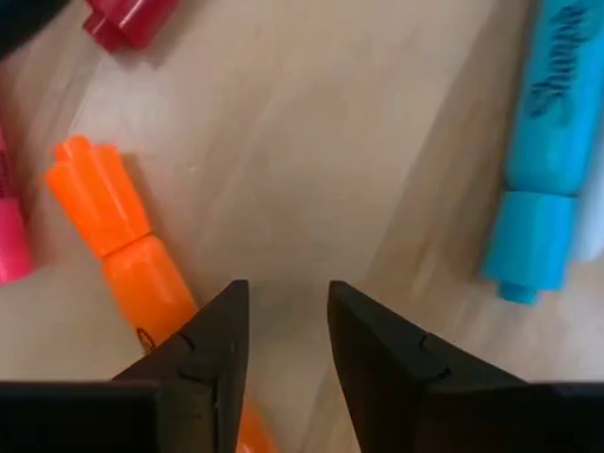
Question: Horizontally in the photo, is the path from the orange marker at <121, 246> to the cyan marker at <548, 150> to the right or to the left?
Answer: Right

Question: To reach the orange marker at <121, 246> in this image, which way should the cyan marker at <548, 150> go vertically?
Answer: Down

